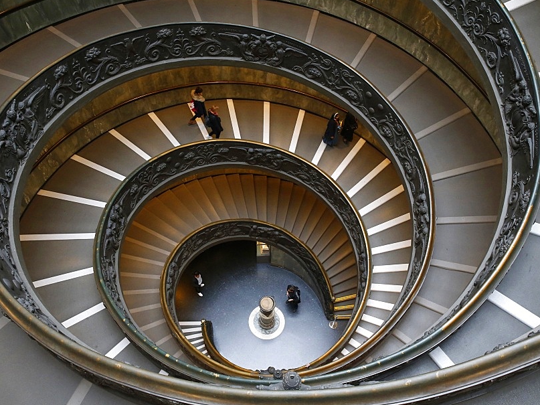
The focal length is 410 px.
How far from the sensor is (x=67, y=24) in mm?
8578

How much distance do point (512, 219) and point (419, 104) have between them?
4344 millimetres

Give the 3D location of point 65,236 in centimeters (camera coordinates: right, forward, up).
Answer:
(-434, 850, -73)

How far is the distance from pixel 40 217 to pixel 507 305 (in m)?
8.79

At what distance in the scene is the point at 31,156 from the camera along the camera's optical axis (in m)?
7.06

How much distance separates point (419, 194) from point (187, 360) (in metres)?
6.68

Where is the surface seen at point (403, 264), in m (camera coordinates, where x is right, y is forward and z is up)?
(3.03, 9.32, -1.42)

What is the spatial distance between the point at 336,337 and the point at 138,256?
6406 mm

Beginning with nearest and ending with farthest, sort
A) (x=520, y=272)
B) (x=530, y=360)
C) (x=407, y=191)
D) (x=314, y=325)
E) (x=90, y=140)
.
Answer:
(x=530, y=360) < (x=520, y=272) < (x=407, y=191) < (x=90, y=140) < (x=314, y=325)

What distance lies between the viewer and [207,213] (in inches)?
490

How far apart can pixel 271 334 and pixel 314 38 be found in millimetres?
8585

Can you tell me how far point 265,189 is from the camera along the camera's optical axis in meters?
13.4

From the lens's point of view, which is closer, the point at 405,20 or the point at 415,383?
the point at 415,383

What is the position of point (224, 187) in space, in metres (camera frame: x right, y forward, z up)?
(-1.50, 13.30, 0.48)

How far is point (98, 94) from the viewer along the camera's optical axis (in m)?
8.52

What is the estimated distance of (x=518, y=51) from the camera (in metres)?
5.61

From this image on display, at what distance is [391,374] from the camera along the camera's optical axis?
4.91 m

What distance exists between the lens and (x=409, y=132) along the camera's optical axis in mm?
7927

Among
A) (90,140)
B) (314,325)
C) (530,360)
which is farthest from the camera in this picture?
(314,325)

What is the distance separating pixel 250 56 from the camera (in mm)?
9536

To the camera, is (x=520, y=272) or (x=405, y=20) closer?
(x=520, y=272)

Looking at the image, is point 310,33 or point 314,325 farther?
point 314,325

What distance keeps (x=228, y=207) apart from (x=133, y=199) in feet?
12.4
